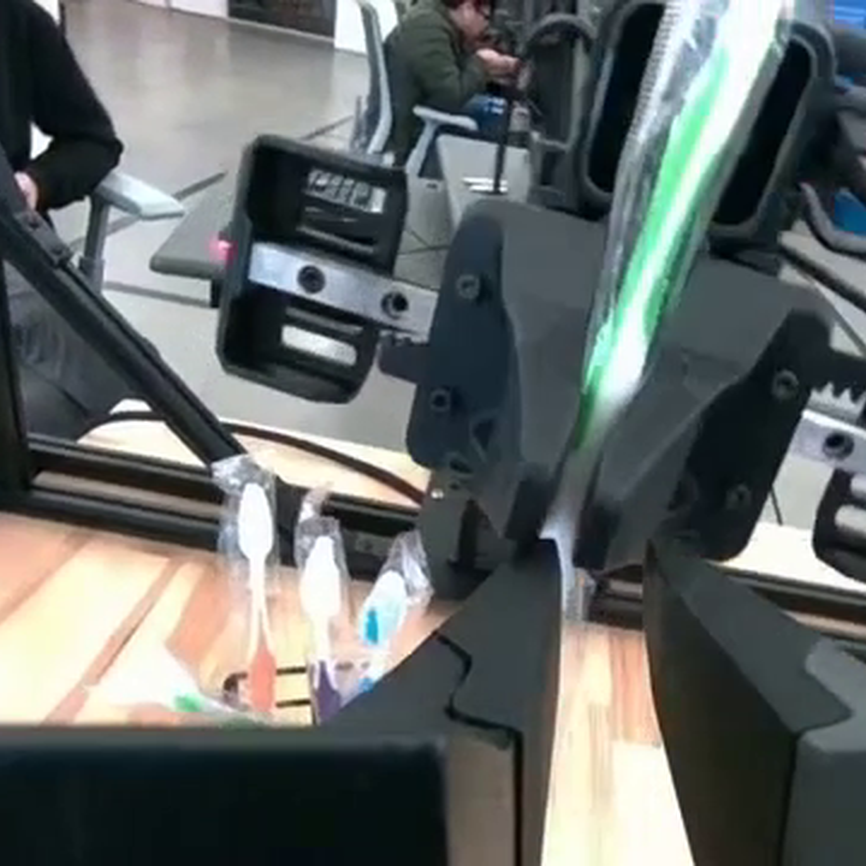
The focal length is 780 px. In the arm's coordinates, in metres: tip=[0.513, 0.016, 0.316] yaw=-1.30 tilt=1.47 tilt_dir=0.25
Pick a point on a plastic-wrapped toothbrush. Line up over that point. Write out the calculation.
Plastic-wrapped toothbrush: at (722, 37)
Where the gripper would land: (602, 566)
Gap right in the image: about 0.000 m
Gap up in the image: about 0.011 m
Image right, in the arm's axes = (cos(yaw), sin(yaw)) = (cos(-1.30), sin(-1.30)) = (0.267, -0.964)
Image up, in the arm's axes = (-sin(yaw), cos(yaw)) = (0.964, 0.267)
Move = gap right * image right + gap up * image up = 0.000 * (0.267, -0.964) + 0.011 * (0.964, 0.267) = (0.011, 0.003) m
New position = tip + move = (0.513, 0.016) + (0.011, 0.003) = (0.524, 0.019) m
Length of the move = sqrt(0.011^2 + 0.003^2) = 0.011 m
Already lined up (within 0.02 m)? 0.011 < 0.02, so yes
